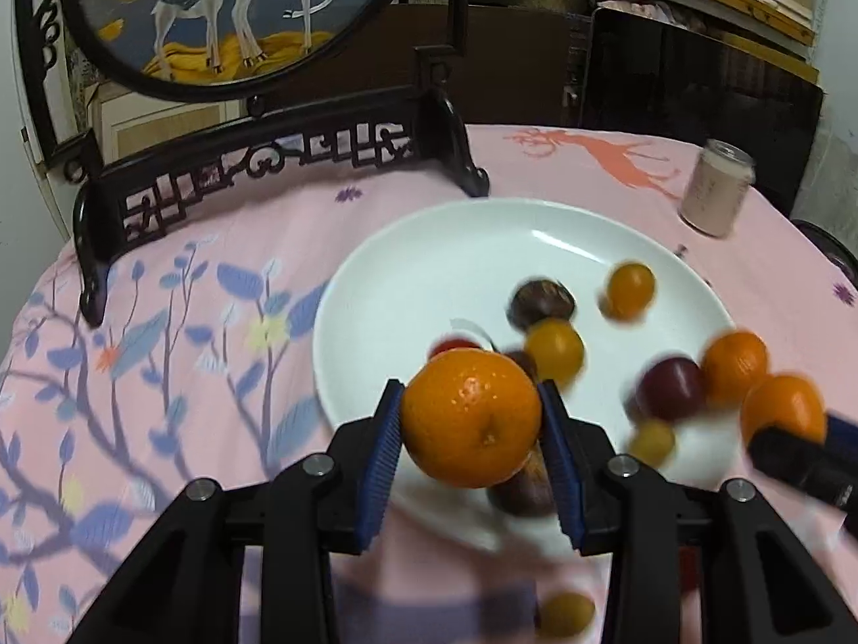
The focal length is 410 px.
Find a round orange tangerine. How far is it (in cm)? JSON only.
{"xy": [472, 420], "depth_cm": 9.8}
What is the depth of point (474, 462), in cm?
9.9
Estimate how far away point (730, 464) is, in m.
0.151
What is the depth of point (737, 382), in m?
0.173
